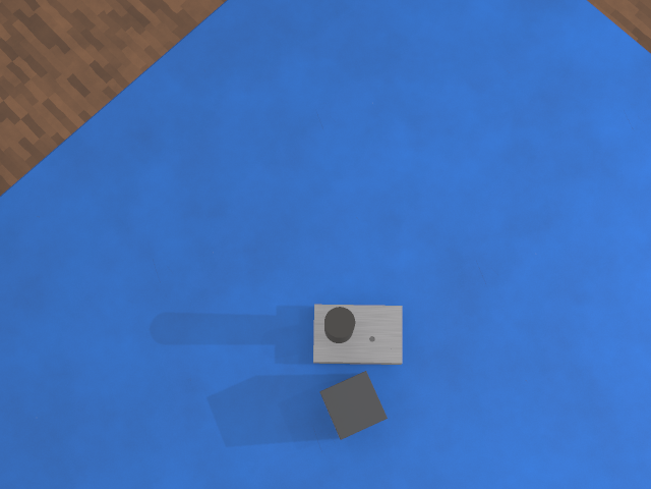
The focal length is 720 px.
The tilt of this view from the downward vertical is 13 deg.
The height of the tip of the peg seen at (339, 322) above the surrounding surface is 4 centimeters.
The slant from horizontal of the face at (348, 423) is 0 deg.
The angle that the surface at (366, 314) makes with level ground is 0 deg.
